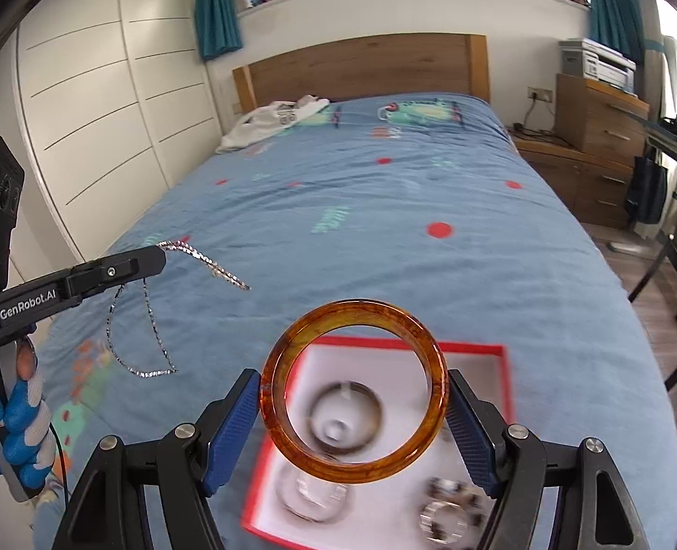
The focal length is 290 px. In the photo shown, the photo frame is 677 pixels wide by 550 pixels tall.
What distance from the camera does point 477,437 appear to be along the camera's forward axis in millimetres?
67

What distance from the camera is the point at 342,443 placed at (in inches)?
9.09

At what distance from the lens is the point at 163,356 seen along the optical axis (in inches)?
13.81

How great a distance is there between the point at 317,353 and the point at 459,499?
208 millimetres

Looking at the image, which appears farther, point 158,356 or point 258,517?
point 158,356

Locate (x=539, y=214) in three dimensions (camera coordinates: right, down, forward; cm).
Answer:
(39.7, -13.0, 46.6)

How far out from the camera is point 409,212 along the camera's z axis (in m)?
0.52

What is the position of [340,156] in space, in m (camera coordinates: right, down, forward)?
(0.004, -0.367, 0.841)

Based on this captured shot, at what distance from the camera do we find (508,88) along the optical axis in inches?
47.86

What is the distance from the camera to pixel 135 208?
4.043 feet

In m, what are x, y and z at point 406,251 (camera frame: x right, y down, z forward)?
(0.103, -0.037, 0.428)

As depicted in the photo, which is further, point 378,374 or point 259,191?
point 259,191

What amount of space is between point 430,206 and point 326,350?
365 millimetres

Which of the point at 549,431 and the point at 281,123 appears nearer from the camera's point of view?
the point at 549,431

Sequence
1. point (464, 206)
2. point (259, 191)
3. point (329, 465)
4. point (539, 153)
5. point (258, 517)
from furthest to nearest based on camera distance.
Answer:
1. point (539, 153)
2. point (259, 191)
3. point (464, 206)
4. point (258, 517)
5. point (329, 465)

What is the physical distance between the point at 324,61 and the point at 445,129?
0.93 metres

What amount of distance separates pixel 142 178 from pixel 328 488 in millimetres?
1659

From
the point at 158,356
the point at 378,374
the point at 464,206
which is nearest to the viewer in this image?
the point at 378,374

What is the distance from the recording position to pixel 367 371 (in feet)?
0.94

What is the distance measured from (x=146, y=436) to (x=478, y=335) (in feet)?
1.38

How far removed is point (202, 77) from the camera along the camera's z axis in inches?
61.21

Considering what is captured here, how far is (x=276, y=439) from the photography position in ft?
0.31
